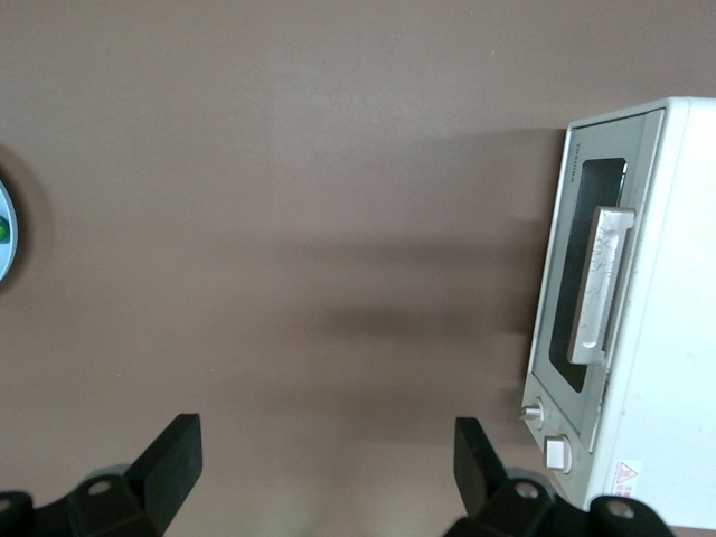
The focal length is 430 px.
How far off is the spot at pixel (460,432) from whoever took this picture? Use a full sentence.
Measured from the camera, the spot at pixel (460,432) is 13.9 centimeters away.
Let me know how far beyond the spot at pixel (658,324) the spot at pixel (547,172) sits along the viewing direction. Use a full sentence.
The range offset of the spot at pixel (547,172) beyond the spot at pixel (658,324) is 17.8 centimeters.
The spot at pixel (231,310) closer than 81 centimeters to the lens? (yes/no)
yes
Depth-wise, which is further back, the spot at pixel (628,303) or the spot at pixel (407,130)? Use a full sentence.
Ranking the spot at pixel (628,303) and the spot at pixel (407,130) by depth, the farther comes out as the spot at pixel (407,130).
